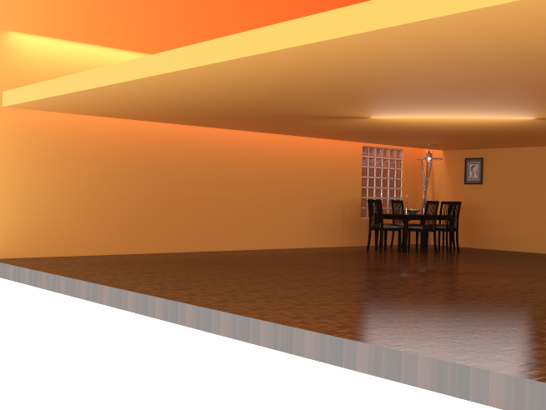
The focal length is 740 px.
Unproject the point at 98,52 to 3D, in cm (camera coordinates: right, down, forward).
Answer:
(-220, -193, 933)

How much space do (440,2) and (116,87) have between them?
137 inches

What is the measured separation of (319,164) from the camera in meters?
11.9

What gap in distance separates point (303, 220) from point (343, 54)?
708 cm

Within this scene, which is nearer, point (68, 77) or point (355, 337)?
point (355, 337)

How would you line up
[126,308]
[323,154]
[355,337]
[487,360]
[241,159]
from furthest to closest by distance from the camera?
[323,154] > [241,159] > [126,308] > [355,337] > [487,360]

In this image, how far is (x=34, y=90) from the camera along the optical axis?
7.47 meters

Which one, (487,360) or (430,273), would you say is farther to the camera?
(430,273)

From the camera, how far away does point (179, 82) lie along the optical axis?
609 cm

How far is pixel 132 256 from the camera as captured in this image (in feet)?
30.8

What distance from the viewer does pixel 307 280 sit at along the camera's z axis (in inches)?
280

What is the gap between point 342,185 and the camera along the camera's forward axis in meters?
12.3

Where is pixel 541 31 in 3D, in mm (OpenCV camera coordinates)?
(1438, -931, 3974)

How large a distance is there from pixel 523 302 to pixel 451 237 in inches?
239

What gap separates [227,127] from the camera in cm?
997

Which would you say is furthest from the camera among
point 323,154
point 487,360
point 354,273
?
point 323,154

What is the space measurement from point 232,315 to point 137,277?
224 centimetres

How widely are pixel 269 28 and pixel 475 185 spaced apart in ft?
29.2

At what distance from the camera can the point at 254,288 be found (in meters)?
6.36

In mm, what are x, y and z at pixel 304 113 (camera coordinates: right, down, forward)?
(347, -997, 8087)

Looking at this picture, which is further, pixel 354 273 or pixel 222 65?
pixel 354 273

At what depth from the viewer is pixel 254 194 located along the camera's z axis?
11051 millimetres

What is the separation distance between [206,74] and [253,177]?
5432 millimetres
